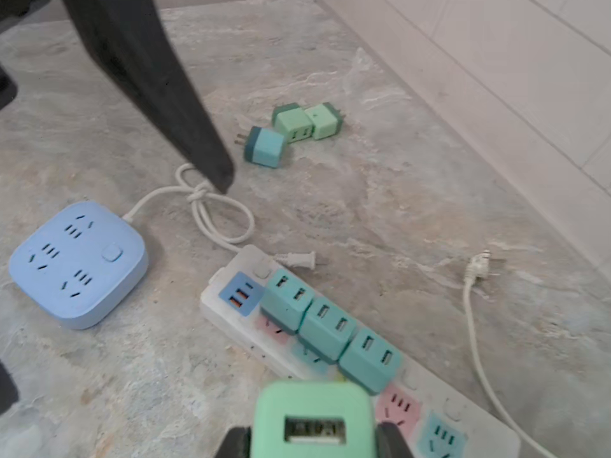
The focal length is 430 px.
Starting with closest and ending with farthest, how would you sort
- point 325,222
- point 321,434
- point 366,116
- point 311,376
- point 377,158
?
point 321,434 < point 311,376 < point 325,222 < point 377,158 < point 366,116

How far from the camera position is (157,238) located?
470 millimetres

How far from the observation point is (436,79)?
2.223ft

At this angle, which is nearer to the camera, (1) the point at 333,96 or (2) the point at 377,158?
(2) the point at 377,158

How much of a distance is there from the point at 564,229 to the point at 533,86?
7.28 inches

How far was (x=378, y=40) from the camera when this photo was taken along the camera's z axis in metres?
0.760

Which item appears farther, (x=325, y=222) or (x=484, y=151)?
(x=484, y=151)

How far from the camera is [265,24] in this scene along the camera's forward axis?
2.570ft

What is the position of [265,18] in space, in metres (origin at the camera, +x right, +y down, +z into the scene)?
(-0.078, -0.376, 0.796)

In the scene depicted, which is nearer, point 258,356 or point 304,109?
point 258,356

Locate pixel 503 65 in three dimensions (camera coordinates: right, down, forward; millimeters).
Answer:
(275, -211, 581)

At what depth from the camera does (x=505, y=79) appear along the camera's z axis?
1.921 ft

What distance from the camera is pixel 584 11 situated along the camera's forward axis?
482mm

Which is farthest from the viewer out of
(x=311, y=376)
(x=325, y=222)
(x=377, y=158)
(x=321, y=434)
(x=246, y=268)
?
(x=377, y=158)

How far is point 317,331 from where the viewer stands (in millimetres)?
373

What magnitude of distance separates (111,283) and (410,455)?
0.364m

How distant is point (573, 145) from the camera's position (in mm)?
539

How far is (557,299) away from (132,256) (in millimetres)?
491

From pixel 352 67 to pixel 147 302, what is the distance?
0.527m

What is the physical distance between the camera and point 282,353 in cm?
39.4

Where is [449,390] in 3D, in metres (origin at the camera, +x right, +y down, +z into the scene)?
(0.134, 0.140, 0.408)

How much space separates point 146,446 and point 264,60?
22.15 inches

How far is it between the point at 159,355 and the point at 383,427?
0.348 metres
